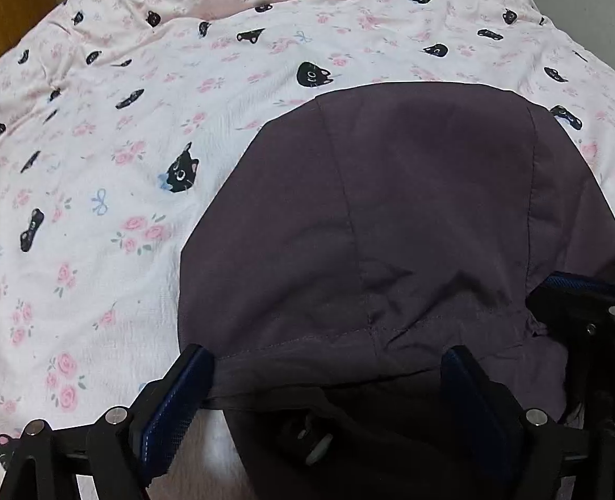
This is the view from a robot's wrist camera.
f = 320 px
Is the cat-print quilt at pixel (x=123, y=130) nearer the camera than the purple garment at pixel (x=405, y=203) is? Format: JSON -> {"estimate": false}
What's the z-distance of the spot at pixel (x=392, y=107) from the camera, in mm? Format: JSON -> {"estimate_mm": 114}
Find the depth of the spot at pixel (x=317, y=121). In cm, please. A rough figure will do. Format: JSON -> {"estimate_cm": 12}
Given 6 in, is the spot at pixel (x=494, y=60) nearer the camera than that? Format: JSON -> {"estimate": false}
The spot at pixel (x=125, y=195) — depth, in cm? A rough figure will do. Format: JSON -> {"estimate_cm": 16}
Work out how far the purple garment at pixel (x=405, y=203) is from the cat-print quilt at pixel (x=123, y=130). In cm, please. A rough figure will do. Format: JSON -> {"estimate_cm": 21}
